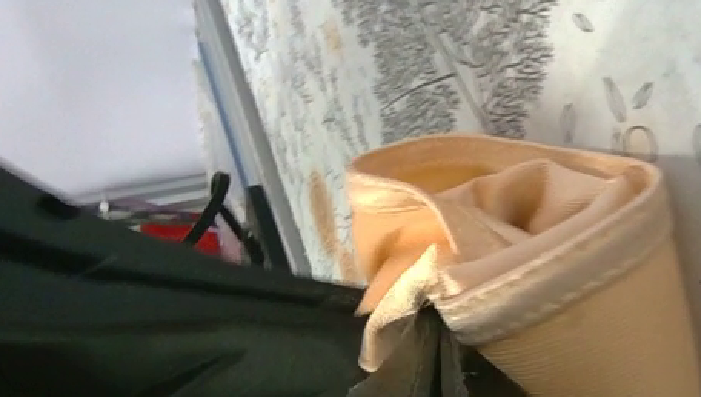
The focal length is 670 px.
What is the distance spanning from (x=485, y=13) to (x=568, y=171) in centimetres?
4.7

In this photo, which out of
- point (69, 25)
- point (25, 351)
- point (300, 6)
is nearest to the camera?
point (25, 351)

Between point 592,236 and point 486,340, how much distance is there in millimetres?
23

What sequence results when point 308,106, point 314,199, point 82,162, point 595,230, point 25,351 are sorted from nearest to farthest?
1. point 595,230
2. point 25,351
3. point 308,106
4. point 314,199
5. point 82,162

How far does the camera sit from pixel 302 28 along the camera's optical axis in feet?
0.935

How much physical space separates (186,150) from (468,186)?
0.642 meters

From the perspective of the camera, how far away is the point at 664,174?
9.9 cm

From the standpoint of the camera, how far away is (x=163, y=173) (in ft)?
2.463

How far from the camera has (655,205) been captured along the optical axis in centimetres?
9.5

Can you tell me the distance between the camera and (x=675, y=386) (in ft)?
0.317

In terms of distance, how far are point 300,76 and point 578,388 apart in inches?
8.89

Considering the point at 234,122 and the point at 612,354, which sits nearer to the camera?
the point at 612,354

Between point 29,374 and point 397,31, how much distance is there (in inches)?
4.85

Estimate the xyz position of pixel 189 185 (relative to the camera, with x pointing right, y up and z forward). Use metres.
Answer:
(-0.171, 0.013, 0.761)

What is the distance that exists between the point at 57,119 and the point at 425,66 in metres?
0.545

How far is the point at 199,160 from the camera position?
2.461 ft

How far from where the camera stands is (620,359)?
96mm

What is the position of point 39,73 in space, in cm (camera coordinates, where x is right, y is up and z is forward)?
(-25.4, 10.2, 59.6)

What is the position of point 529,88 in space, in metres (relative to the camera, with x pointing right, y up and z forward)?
(0.036, 0.022, 0.131)

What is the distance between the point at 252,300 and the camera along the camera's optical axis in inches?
5.79

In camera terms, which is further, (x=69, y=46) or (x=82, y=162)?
(x=82, y=162)

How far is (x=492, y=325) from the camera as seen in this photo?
0.099m

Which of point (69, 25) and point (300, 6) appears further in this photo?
point (69, 25)
